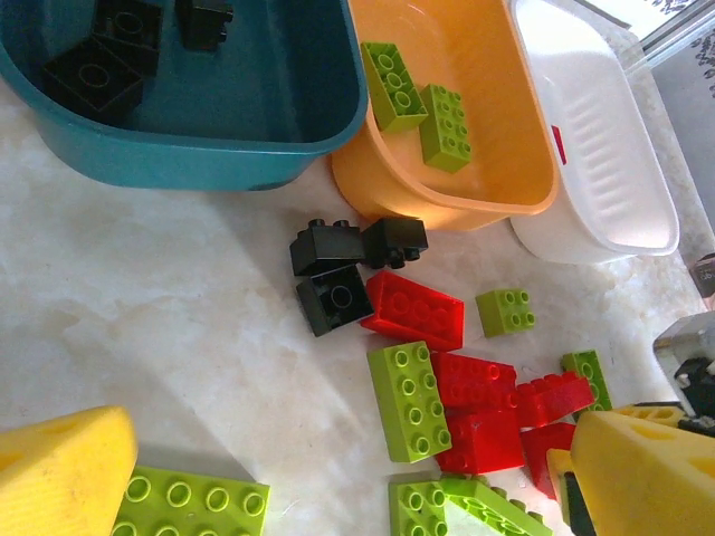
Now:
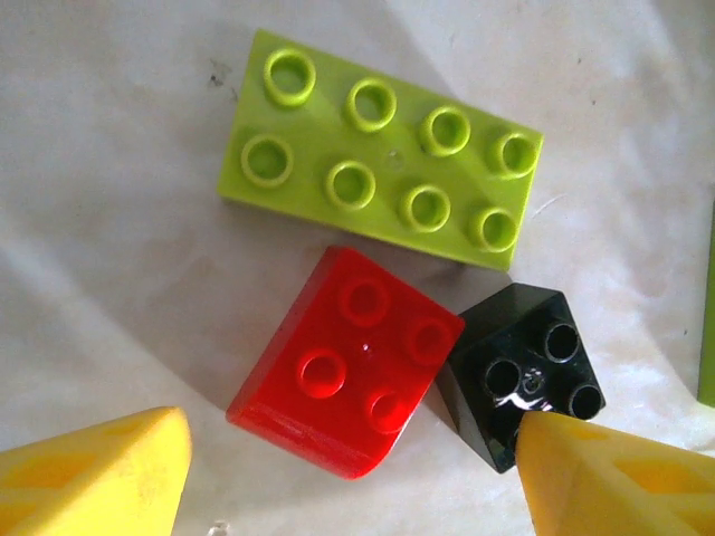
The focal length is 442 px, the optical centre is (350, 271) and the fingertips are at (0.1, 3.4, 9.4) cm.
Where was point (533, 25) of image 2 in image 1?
[274, 411]
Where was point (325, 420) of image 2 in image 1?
out of view
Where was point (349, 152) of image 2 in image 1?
[167, 518]
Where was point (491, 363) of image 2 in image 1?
out of view
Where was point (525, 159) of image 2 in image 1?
[259, 505]
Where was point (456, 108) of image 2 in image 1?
[221, 487]
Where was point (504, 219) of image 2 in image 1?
out of view
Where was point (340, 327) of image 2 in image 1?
out of view
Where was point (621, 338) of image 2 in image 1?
out of view
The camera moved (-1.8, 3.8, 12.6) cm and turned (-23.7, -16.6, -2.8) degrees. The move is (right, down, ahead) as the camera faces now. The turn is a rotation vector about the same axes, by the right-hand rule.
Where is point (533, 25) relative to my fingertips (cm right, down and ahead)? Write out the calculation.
Same point in image 1: (274, 411)
Lens distortion: small
With the camera's turn undone = (274, 411) rotated by (23.7, 16.6, 2.8) degrees = (403, 221)
Shift in y = 221 - 25 = 196 px
Pixels from centre = 221 - 271 = -50 px
Depth = (focal length * move down - pixels from centre * move ahead) / shift = (442 * 3.8 - (-50) * 12.6) / 196 = (1679.6 - (-630)) / 196 = 2309.6 / 196 = 11.8 cm
Right of the camera: about 5.0 cm
Down from the camera: about -6.7 cm
Offset = (right, down, depth) - fingertips = (5.0, -6.7, 11.8) - (0.1, 3.4, 9.4) = (4.9, -10.1, 2.4) cm
Would the fingertips close on that exact spot? no
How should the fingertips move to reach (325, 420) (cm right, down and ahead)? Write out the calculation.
Same point in image 1: out of view, so can't triangulate
Depth: about 8.9 cm
Right of the camera = (x - centre x) * depth / focal length = (325 - 350) * 8.9 / 442 = -0.5 cm
Down from the camera = (y - centre y) * depth / focal length = (420 - 271) * 8.9 / 442 = 3.0 cm
Offset = (right, down, depth) - fingertips = (-0.5, 3.0, 8.9) - (0.1, 3.4, 9.4) = (-0.6, -0.4, -0.5) cm
Would the fingertips close on that exact spot? yes
